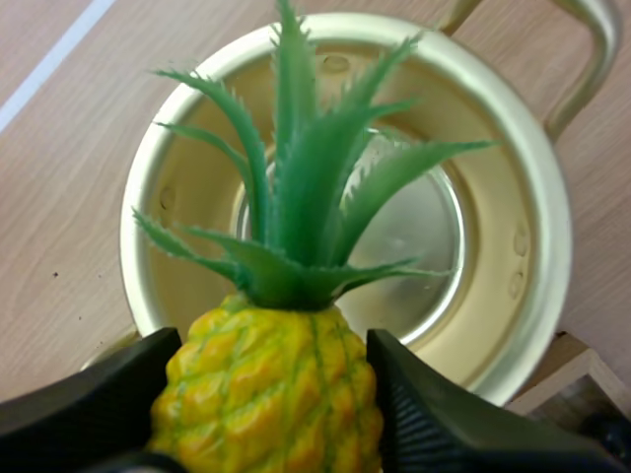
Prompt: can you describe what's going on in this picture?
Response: a yellow pineapple with green leaves, which looks like a fake one, is held between two dark gripper fingers. it's above a gold-coloured metal pot with handles, which sits on a wood-look surface. there's a bit of a wooden object at the lower right and a pale stripe at the upper left.

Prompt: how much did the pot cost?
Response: i can't tell what the pot cost from a photo.

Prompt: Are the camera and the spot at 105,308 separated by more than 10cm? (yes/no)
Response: yes

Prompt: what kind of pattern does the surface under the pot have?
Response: a wood grain pattern

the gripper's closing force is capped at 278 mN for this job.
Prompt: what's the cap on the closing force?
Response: it's capped at 278 mN.

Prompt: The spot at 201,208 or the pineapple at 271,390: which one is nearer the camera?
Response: pineapple at 271,390

